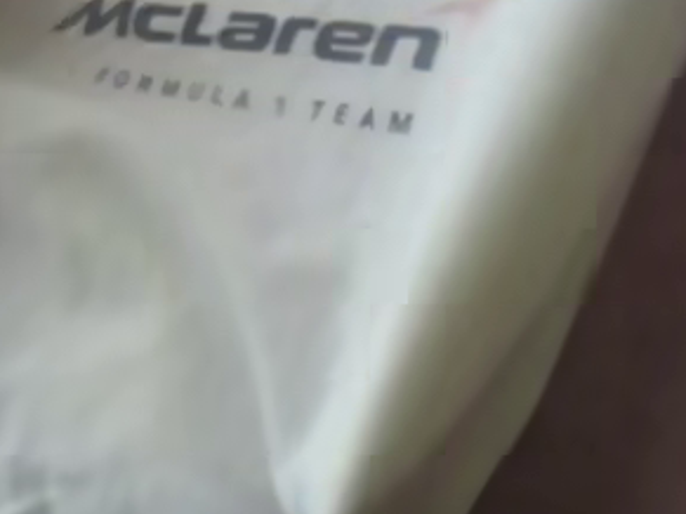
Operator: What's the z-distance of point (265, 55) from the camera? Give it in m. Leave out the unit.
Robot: 0.14
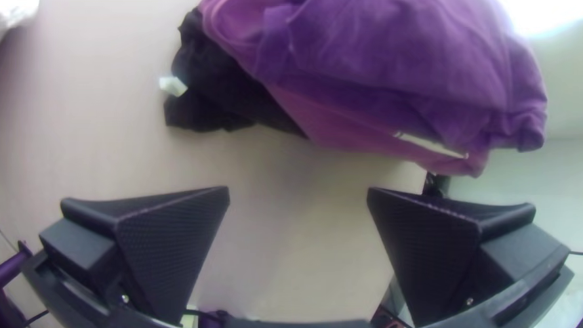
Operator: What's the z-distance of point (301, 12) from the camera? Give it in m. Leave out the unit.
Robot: 0.08
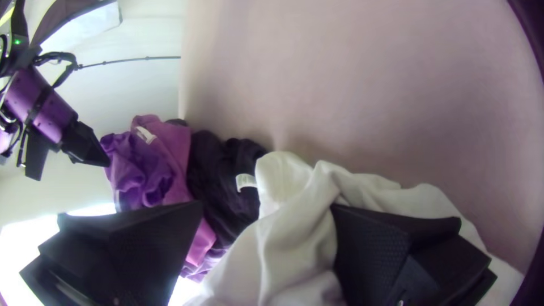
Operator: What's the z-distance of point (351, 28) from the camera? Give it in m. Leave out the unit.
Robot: 0.10
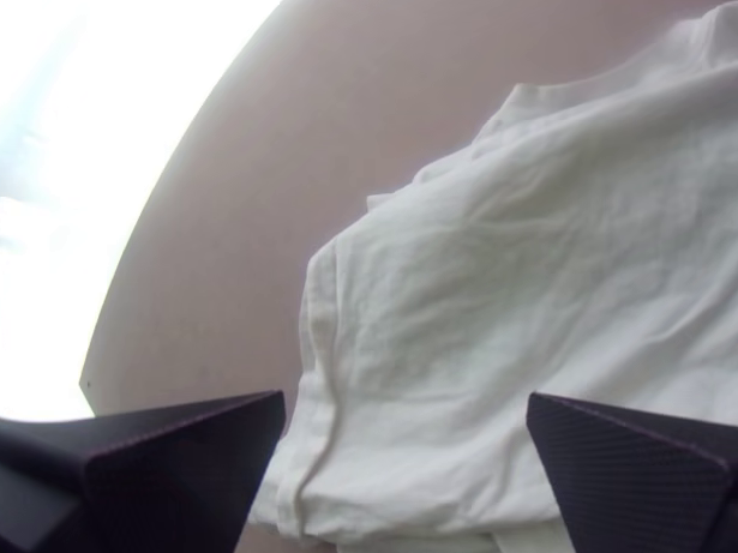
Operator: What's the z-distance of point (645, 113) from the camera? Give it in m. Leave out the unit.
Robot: 0.19
